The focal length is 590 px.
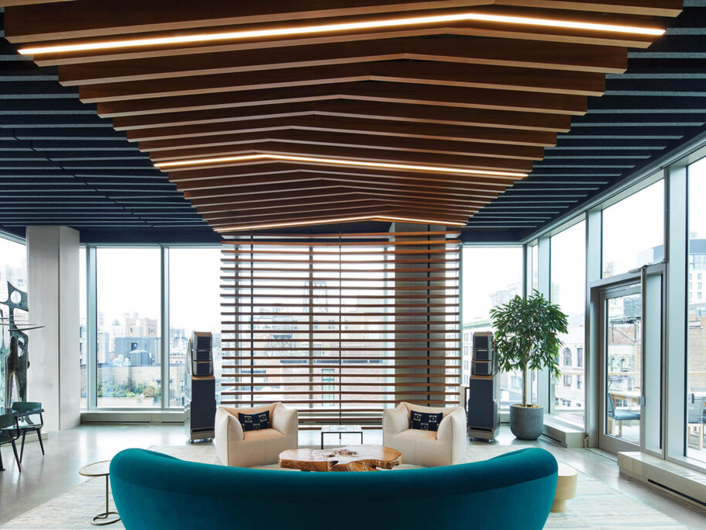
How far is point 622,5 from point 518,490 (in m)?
2.50

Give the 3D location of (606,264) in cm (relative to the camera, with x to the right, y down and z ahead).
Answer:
(351, -1, 827)

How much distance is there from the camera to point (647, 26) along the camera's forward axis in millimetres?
3231

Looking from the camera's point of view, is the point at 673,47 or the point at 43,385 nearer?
the point at 673,47

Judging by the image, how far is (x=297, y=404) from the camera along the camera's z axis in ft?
30.6

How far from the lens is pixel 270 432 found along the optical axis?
7093 mm

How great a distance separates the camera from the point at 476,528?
1.62m

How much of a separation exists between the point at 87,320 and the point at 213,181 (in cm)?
617

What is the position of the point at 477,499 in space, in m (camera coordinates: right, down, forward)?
(0.34, 0.64, 1.62)

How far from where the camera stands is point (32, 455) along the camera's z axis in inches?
308

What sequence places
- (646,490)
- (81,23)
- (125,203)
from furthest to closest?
(125,203) → (646,490) → (81,23)

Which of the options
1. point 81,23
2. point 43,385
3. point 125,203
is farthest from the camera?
point 43,385

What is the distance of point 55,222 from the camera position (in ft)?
31.6

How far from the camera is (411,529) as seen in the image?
156 cm

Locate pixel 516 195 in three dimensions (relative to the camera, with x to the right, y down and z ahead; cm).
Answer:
(219, -92, 798)

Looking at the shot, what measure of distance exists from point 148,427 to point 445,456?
575cm

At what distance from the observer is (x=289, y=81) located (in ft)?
12.4

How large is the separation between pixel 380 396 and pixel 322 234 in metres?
3.19

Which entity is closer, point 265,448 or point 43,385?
point 265,448

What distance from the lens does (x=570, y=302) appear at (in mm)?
9389

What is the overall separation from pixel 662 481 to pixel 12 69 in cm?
687

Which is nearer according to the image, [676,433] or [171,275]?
[676,433]

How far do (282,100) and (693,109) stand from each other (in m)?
3.52
